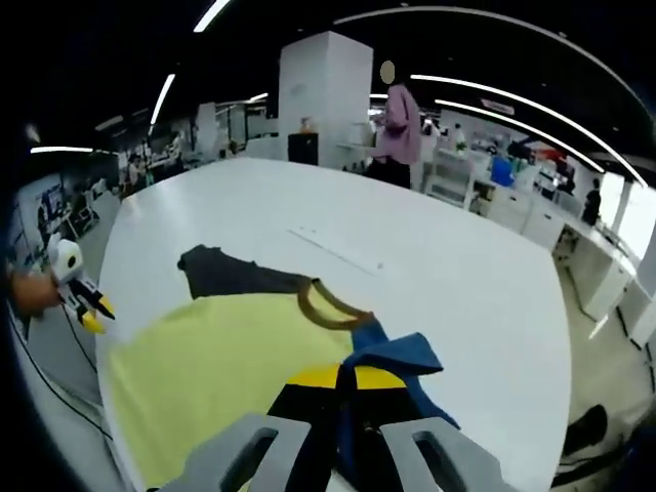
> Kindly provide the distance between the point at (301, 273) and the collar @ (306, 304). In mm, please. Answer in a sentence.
From the point at (301, 273) to the collar @ (306, 304) it is 85 mm.
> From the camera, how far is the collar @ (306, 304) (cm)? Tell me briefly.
The collar @ (306, 304) is at a depth of 34.4 cm.
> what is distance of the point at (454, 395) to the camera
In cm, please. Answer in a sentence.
The point at (454, 395) has a depth from the camera of 21.7 cm.
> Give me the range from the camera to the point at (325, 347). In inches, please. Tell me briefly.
The point at (325, 347) sits 11.0 in from the camera.
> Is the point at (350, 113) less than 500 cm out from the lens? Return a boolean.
True
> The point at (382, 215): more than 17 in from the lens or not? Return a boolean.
True
